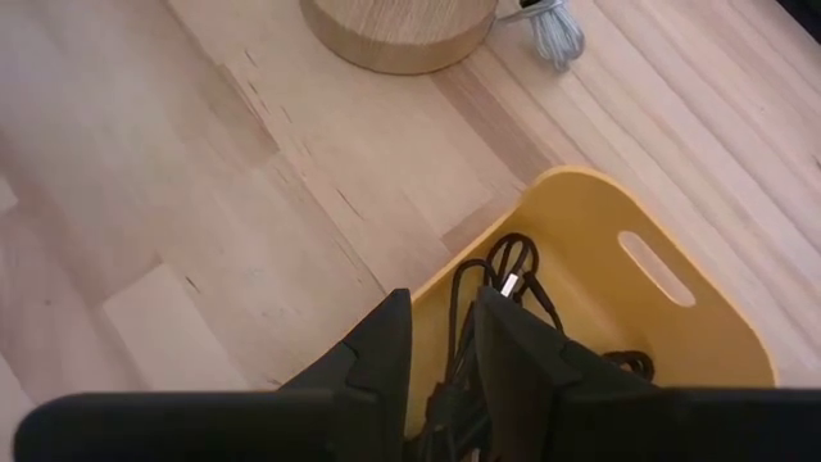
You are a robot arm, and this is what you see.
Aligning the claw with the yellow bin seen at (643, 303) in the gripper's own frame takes 4.6 in right and 2.3 in down.
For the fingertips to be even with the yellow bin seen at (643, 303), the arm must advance 4.0 in.
